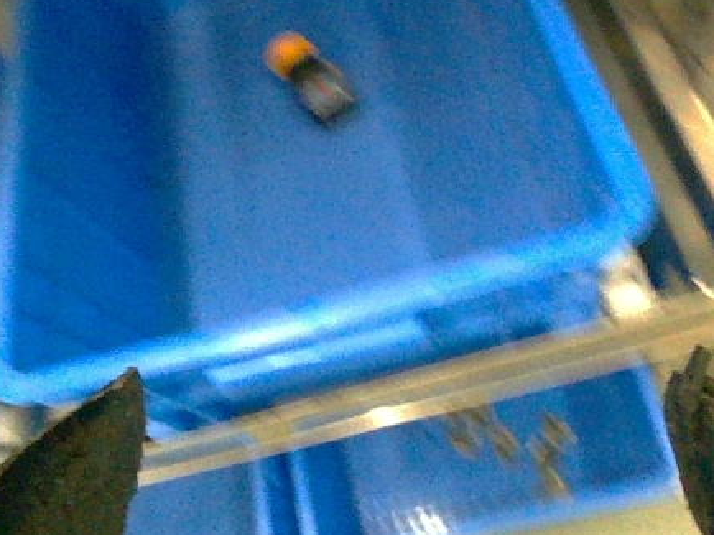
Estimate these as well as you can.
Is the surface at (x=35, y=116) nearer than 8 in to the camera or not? no
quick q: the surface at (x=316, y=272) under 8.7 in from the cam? no
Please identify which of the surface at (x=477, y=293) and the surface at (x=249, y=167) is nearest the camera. the surface at (x=477, y=293)
